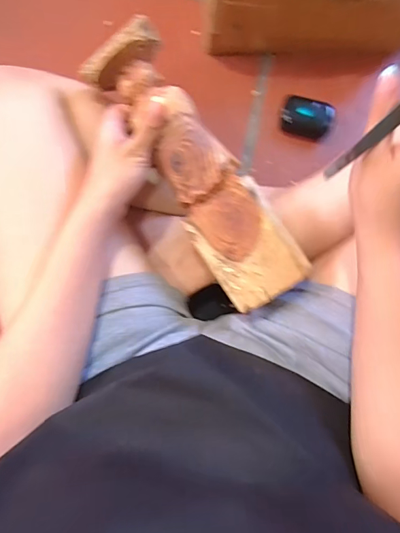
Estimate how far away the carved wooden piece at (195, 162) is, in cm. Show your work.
Opposite edges: (109, 40), (279, 296)
True span ~ 31.6 cm
Span in pixels = sqrt((279 - 109)**2 + (296 - 40)**2) = 307 px
Focal length ~ 390 px
Depth = focal length * true span / span in pixels = 390 * 31.6 / 307 = 40.1 cm
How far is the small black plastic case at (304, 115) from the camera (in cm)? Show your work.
Opposite edges: (280, 111), (332, 125)
True span ~ 8.2 cm
Span in pixels = sqrt((332 - 280)**2 + (125 - 111)**2) = 54 px
Depth = focal length * true span / span in pixels = 390 * 8.2 / 54 = 59.2 cm
